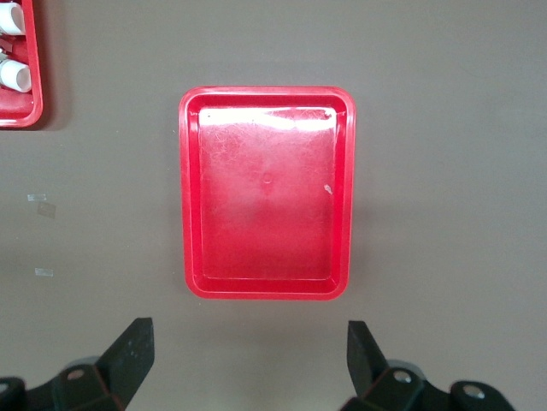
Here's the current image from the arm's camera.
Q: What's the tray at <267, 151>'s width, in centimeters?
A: Approx. 26.1 centimeters
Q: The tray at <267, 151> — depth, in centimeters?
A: Approx. 52.8 centimeters
